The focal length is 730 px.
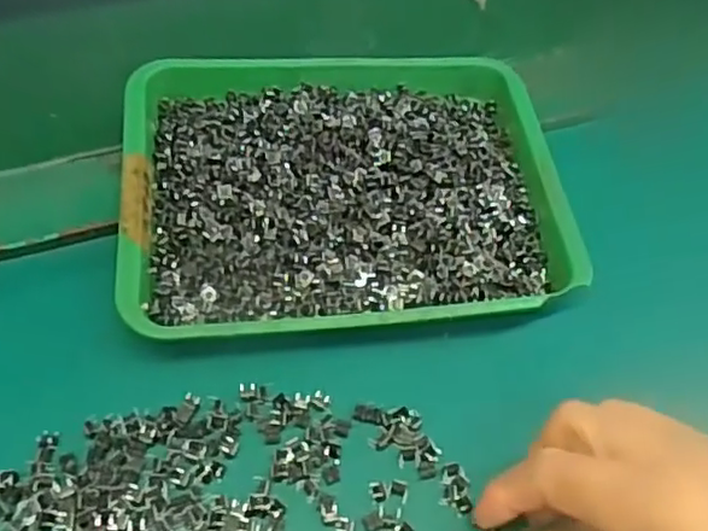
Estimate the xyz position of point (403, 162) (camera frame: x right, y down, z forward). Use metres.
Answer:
(0.025, -0.053, 0.376)

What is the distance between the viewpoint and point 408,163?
37.6 cm

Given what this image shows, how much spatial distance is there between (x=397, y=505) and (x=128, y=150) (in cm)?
20.8

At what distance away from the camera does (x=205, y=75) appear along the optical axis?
39.8 centimetres

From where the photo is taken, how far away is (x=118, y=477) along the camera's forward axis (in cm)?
28.9

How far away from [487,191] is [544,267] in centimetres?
4.8

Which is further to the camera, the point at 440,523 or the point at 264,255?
the point at 264,255

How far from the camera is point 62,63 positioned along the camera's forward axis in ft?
1.472

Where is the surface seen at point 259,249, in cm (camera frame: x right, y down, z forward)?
(-4.4, -0.8, 34.3)

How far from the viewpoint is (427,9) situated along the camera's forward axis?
50.4 centimetres

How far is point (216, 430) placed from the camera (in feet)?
0.997

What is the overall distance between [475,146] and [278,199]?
11.0 cm

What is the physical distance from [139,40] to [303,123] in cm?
15.7

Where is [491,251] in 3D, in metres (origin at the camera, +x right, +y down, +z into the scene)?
(0.067, -0.007, 0.358)

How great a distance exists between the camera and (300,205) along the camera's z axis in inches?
14.00

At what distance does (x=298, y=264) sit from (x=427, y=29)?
23.0 cm

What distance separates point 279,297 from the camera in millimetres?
331

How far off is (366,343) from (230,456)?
7.4 centimetres

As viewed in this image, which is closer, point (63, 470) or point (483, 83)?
point (63, 470)

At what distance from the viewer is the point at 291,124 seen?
0.379 meters

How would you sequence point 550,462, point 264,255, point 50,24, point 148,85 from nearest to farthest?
point 550,462 < point 264,255 < point 148,85 < point 50,24

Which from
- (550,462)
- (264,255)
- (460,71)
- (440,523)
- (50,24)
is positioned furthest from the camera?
(50,24)

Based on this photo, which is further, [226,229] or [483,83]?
[483,83]
